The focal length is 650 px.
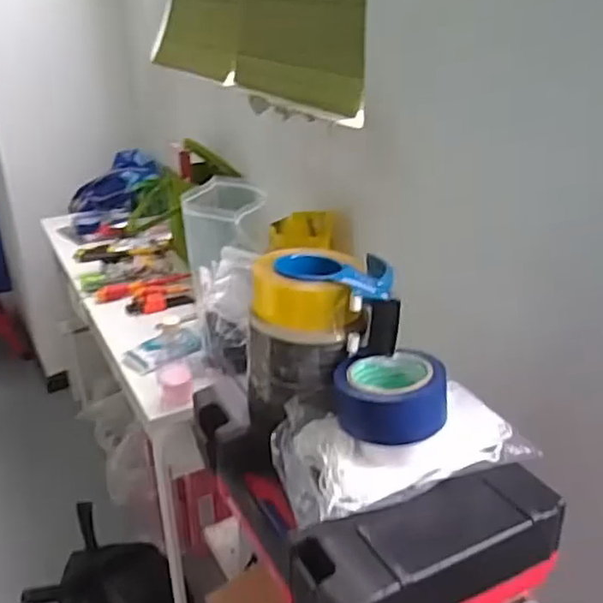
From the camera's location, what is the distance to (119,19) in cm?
204.3

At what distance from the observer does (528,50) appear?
2.891 ft

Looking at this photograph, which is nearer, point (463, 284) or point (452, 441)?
point (452, 441)

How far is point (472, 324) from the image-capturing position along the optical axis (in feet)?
3.343

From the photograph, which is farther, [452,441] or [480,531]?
[452,441]

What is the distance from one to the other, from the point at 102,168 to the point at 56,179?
151 mm

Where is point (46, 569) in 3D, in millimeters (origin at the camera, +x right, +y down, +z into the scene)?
(-727, 764, 1844)

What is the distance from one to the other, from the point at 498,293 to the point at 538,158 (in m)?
0.205

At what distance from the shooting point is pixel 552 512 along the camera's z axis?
60.9cm

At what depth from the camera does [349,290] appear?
659 millimetres

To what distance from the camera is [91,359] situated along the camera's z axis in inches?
85.04

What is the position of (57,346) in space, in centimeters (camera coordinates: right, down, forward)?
(-87.6, 16.2, 232.5)

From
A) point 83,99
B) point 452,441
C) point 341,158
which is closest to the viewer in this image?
point 452,441

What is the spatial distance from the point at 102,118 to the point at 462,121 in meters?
1.508

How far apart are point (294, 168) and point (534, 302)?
2.075 ft

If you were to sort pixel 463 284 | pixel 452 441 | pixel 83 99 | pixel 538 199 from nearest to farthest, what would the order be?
pixel 452 441 → pixel 538 199 → pixel 463 284 → pixel 83 99

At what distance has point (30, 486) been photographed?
6.344 feet

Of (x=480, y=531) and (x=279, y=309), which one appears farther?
(x=279, y=309)

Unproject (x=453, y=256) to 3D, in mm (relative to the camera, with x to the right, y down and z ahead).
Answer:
(239, -71, 1017)

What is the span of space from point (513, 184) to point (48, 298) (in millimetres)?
1783

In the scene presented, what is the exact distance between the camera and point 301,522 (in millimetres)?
585

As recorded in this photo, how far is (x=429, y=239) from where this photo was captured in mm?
1044

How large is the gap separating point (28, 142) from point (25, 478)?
105.2 centimetres
